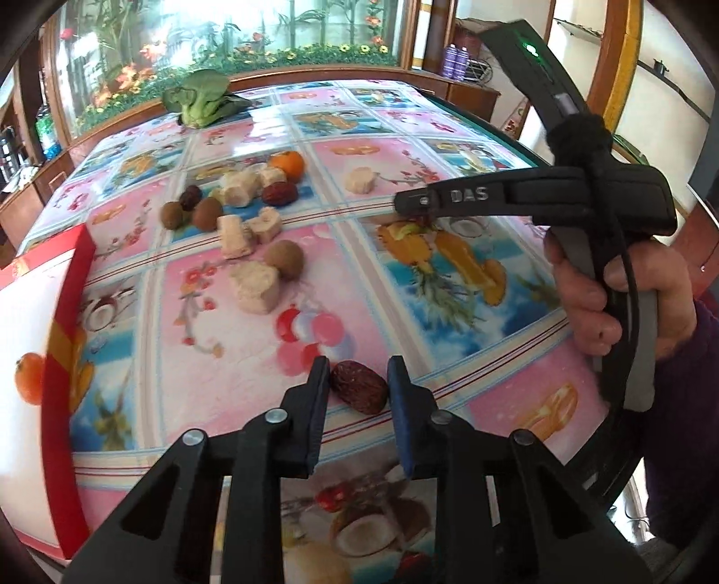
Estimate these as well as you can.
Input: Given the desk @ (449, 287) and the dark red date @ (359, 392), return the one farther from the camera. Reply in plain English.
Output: Of the desk @ (449, 287) and the dark red date @ (359, 392), the one farther from the camera is the desk.
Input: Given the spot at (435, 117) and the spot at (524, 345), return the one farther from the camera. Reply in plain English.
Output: Of the spot at (435, 117) and the spot at (524, 345), the one farther from the camera is the spot at (435, 117).
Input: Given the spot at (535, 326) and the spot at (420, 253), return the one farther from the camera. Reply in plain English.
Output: Of the spot at (535, 326) and the spot at (420, 253), the one farther from the camera is the spot at (420, 253).
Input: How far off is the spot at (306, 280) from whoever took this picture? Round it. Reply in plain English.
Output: The spot at (306, 280) is at a depth of 16 centimetres.
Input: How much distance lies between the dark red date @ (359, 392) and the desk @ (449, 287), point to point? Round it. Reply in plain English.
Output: The real-world distance between the dark red date @ (359, 392) and the desk @ (449, 287) is approximately 9 centimetres.
